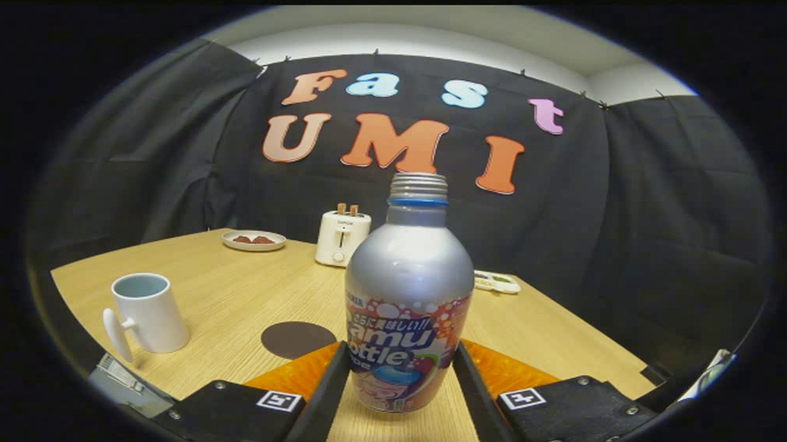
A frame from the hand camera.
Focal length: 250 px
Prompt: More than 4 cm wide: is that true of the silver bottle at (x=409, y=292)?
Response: Yes.

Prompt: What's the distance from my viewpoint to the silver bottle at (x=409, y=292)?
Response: 10.6 cm.

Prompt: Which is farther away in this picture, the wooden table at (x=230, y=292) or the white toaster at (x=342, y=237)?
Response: The white toaster.

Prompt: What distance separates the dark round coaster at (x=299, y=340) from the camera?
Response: 27.7 cm.

